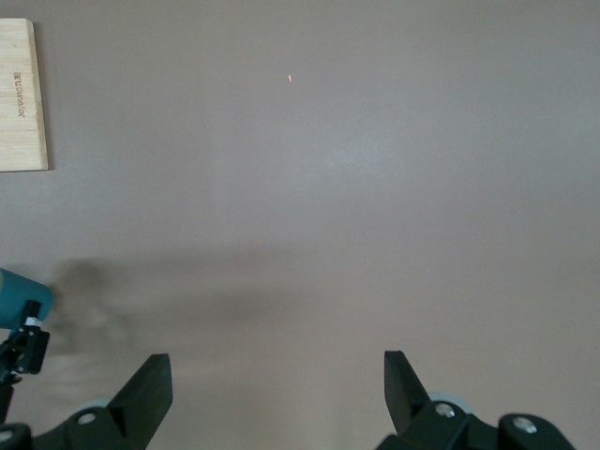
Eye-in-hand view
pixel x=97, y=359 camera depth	64 cm
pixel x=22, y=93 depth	58 cm
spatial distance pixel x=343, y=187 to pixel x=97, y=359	53 cm
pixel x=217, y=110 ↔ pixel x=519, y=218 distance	56 cm
